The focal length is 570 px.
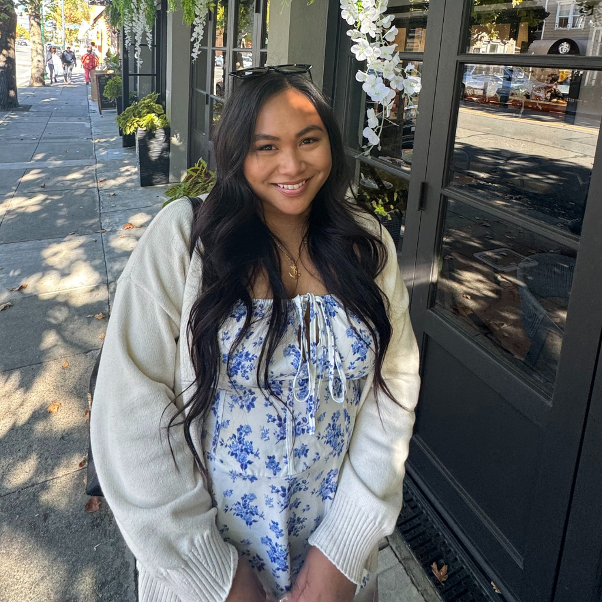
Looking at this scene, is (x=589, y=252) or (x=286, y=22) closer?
(x=589, y=252)

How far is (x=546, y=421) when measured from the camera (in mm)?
2125

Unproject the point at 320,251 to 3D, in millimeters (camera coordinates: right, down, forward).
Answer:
(56, -142, 1635)

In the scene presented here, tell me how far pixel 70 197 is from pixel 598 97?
7.92 metres

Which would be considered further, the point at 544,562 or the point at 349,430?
the point at 544,562

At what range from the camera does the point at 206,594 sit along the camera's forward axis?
1364 mm

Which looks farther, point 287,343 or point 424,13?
point 424,13

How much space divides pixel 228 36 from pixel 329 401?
237 inches

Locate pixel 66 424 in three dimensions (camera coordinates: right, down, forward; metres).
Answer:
(-1.46, 0.77, 3.55)

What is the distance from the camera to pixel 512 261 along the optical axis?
92.4 inches

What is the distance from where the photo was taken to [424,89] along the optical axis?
2.68m

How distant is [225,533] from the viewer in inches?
59.6

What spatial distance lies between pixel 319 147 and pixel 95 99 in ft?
75.3

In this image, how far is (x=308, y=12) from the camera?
3859mm

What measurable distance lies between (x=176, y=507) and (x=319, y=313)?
0.59m

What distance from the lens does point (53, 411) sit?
3652 millimetres

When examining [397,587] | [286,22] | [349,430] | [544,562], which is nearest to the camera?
[349,430]

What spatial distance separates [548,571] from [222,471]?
1.44 m

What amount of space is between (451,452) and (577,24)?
1867mm

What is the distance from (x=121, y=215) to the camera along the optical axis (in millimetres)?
7668

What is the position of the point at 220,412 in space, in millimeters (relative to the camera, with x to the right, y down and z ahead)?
(-206, 287, 1469)

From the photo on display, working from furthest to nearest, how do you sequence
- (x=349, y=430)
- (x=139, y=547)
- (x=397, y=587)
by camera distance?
(x=397, y=587)
(x=349, y=430)
(x=139, y=547)

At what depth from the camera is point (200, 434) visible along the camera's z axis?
146cm
